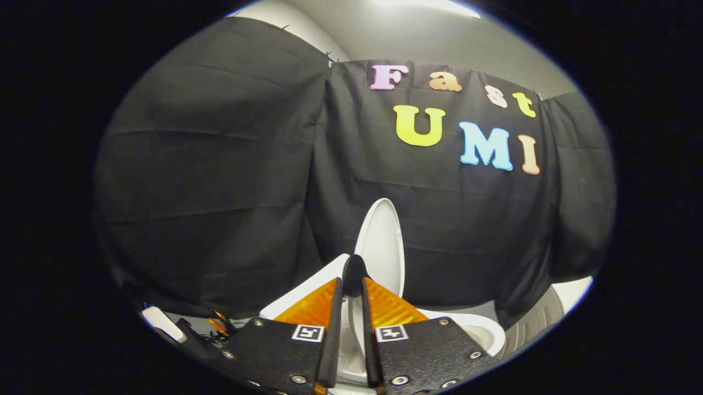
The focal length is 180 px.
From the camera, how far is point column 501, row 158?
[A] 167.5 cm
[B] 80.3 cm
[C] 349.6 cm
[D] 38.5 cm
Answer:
[B]
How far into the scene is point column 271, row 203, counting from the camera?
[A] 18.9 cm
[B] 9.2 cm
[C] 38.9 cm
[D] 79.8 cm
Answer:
[D]
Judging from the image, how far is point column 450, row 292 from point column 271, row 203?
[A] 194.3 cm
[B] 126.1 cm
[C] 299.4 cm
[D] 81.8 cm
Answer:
[B]
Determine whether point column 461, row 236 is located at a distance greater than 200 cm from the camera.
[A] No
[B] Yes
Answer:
[A]
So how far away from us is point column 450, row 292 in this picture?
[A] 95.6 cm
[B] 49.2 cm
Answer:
[A]
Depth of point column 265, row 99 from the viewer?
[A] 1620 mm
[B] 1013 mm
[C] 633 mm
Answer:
[C]
